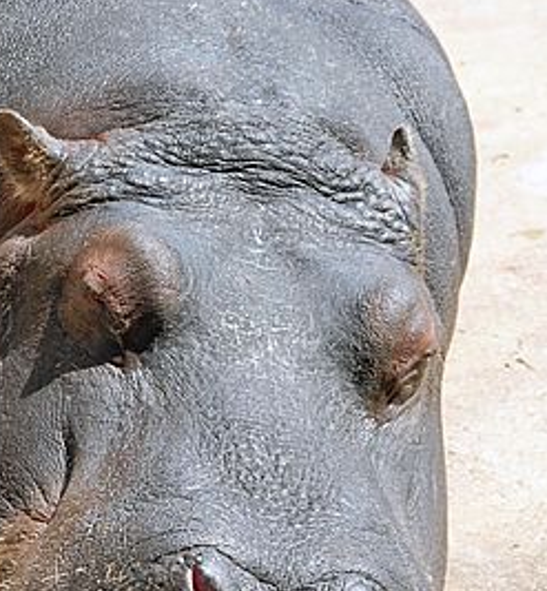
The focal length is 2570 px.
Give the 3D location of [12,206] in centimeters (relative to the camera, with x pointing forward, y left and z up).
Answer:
(484, 49, 17)

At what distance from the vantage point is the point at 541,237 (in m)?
7.84

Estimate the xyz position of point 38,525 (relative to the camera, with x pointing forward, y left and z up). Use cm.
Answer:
(444, 41, -40)

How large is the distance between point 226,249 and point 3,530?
2.08ft

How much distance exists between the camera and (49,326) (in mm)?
4593

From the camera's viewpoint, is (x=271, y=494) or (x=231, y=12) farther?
(x=231, y=12)

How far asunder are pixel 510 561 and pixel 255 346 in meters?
1.53

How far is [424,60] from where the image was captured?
5669mm

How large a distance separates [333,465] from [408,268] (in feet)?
1.85

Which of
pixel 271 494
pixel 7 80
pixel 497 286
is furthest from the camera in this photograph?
pixel 497 286

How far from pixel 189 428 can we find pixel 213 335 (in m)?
0.19

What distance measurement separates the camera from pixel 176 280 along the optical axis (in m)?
4.45

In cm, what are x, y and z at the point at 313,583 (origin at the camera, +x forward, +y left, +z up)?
(415, -6, -47)

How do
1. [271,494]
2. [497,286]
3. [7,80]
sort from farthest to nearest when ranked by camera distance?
[497,286] > [7,80] > [271,494]

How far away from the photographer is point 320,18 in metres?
5.46

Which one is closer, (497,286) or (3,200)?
(3,200)

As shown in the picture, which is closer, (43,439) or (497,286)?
(43,439)

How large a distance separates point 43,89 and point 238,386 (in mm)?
990

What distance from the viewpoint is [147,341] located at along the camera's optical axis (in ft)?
14.6

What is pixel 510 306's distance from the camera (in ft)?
24.0

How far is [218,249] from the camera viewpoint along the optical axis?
456 cm

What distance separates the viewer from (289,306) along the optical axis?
14.7ft

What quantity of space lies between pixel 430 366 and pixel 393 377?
19cm
